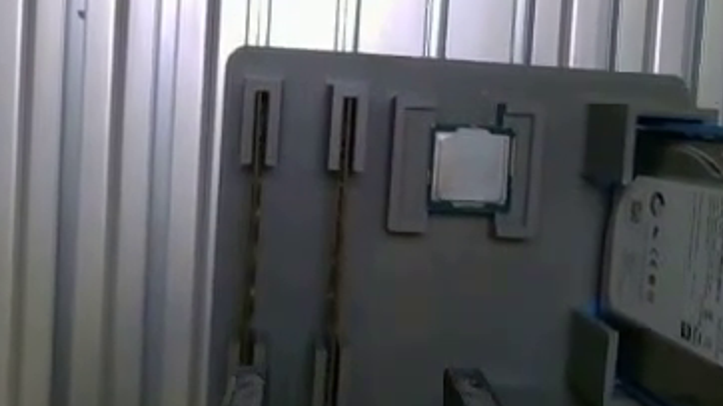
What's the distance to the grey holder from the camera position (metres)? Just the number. 0.347
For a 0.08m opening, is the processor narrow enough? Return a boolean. true
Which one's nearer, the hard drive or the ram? hard drive
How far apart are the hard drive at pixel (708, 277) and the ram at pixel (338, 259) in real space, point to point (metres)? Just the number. 0.142
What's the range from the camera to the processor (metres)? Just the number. 0.334
